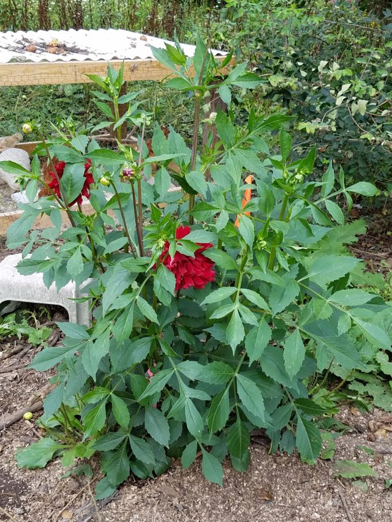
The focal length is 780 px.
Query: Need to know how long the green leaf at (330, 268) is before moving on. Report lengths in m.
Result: Roughly 0.12 metres.
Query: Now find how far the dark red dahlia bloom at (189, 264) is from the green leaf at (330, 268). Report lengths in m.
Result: The distance is about 0.28 metres.
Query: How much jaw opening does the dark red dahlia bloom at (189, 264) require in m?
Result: roughly 0.12 metres
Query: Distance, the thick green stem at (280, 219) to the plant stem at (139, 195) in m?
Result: Around 0.29 metres.
